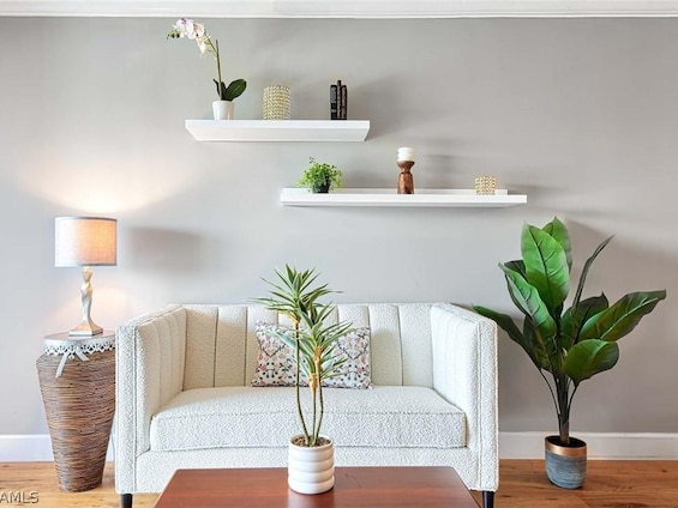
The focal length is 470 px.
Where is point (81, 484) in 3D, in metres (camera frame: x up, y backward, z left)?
(-1.07, -2.18, 1.20)

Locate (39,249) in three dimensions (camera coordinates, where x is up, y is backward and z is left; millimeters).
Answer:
(23, -2607, 1662)

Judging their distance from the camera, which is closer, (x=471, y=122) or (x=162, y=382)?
(x=162, y=382)

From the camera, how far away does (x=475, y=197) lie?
2.45m

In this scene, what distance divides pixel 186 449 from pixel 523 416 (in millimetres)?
1808

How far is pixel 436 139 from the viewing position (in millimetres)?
2660

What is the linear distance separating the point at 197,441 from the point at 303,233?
1.22 metres

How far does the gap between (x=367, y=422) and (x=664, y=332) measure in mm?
1880

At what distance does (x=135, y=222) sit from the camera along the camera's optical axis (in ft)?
8.62

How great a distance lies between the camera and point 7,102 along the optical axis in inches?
103

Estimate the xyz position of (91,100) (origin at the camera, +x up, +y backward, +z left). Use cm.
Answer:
(86, -263, 138)

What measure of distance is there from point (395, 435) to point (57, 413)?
1533mm

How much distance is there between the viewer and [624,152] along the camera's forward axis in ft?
8.70

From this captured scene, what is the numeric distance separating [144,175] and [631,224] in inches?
108

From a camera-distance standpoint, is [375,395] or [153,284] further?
[153,284]

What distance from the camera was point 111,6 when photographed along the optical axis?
8.51ft

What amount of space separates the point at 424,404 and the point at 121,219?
1883 millimetres

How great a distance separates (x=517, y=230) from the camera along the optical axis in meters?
2.65

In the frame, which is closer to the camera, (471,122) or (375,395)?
(375,395)

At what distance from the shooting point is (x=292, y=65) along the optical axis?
8.69ft

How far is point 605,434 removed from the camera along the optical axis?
262 centimetres
